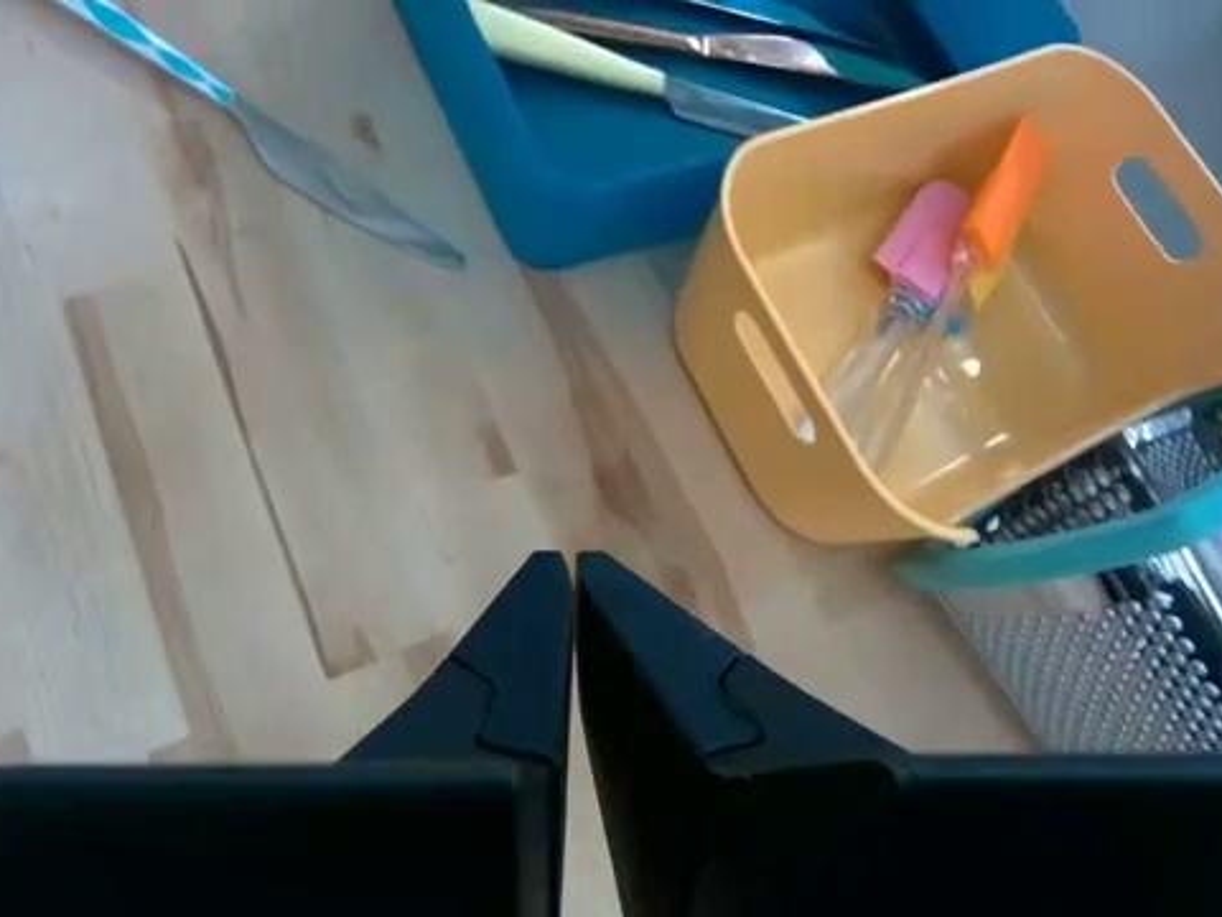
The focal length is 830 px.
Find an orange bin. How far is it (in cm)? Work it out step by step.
Pixel: (1118, 327)
Edges: (718, 423), (1190, 151)
Apparent size = sqrt((1190 - 718)^2 + (423 - 151)^2) = 545 px
Actual size: about 21.2 cm
Distance = focal length * actual size / apparent size = 830 * 21.2 / 545 = 32.3 cm
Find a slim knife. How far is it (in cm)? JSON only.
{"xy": [299, 164], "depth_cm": 32.3}
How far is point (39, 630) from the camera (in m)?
0.254
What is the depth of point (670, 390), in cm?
32.4
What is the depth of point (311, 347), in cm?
30.1
